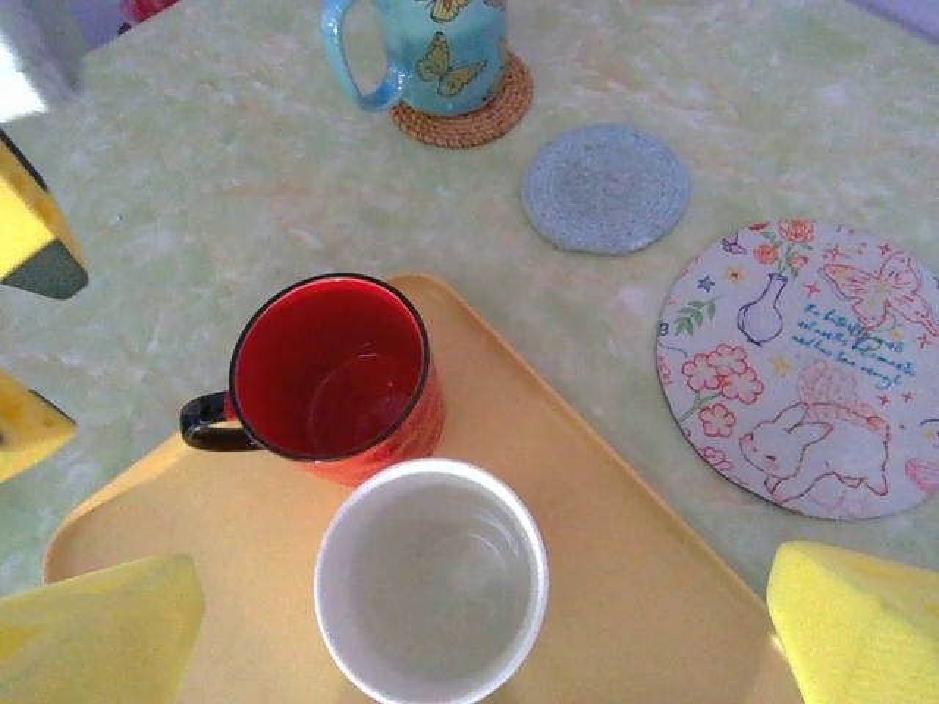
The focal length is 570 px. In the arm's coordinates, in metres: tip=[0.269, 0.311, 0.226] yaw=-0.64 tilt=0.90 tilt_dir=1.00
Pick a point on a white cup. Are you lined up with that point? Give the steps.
White cup: pixel (432, 587)
Spot straight below the gripper: (518, 614)
Gap right in the picture ≈ -0.042 m
Gap up in the picture ≈ 0.013 m
Picture right, in the arm's axes = (cos(yaw), sin(yaw)) = (cos(-0.64), sin(-0.64)) = (0.802, -0.597)
Picture up, in the arm's axes = (-sin(yaw), cos(yaw)) = (0.597, 0.802)
Move = gap right × picture right + gap up × picture up = -0.042 × (0.802, -0.597) + 0.013 × (0.597, 0.802) = (-0.026, 0.035) m
Goal = tip + move = (0.269, 0.311) + (-0.026, 0.035) = (0.243, 0.346) m
Distance to move = √((-0.026)² + 0.035²) = 0.044 m
Lined up (within 0.02 m)? 0.044 ≥ 0.02, so no
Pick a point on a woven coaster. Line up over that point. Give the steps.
Woven coaster: pixel (477, 128)
Spot straight below the gripper: (518, 614)
Gap right in the picture ≈ -0.014 m
Gap up in the picture ≈ 0.315 m
Picture right, in the arm's axes = (cos(yaw), sin(yaw)) = (cos(-0.64), sin(-0.64)) = (0.802, -0.597)
Picture up, in the arm's axes = (-sin(yaw), cos(yaw)) = (0.597, 0.802)
Move = gap right × picture right + gap up × picture up = -0.014 × (0.802, -0.597) + 0.315 × (0.597, 0.802) = (0.177, 0.261) m
Goal = tip + move = (0.269, 0.311) + (0.177, 0.261) = (0.446, 0.572) m
Distance to move = √(0.177² + 0.261²) = 0.315 m
Lined up before the move (within 0.02 m)? 0.315 ≥ 0.02, so no
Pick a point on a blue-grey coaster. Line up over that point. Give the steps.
Blue-grey coaster: pixel (608, 189)
Spot straight below the gripper: (518, 614)
Gap right in the picture ≈ 0.070 m
Gap up in the picture ≈ 0.252 m
Picture right, in the arm's axes = (cos(yaw), sin(yaw)) = (cos(-0.64), sin(-0.64)) = (0.802, -0.597)
Picture up, in the arm's axes = (-sin(yaw), cos(yaw)) = (0.597, 0.802)
Move = gap right × picture right + gap up × picture up = 0.070 × (0.802, -0.597) + 0.252 × (0.597, 0.802) = (0.207, 0.160) m
Goal = tip + move = (0.269, 0.311) + (0.207, 0.160) = (0.476, 0.471) m
Distance to move = √(0.207² + 0.160²) = 0.262 m
Lined up before the move (within 0.02 m)? 0.262 ≥ 0.02, so no
